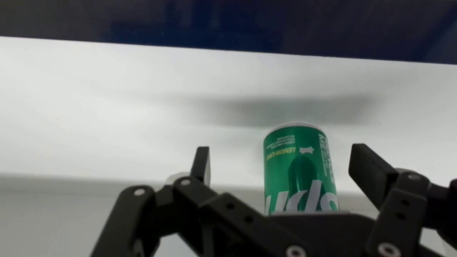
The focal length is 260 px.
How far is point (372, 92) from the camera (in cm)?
19.1
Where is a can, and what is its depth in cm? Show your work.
Location: (281, 171)
Edges: (263, 169), (332, 165)
Size in the image = √((332 - 263)² + (169 - 165)²) = 69 px
Actual size ≈ 5.7 cm
Distance = focal length × actual size / size in the image = 260 × 5.7 / 69 = 21.5 cm
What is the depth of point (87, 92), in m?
0.20
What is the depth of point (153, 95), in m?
0.20
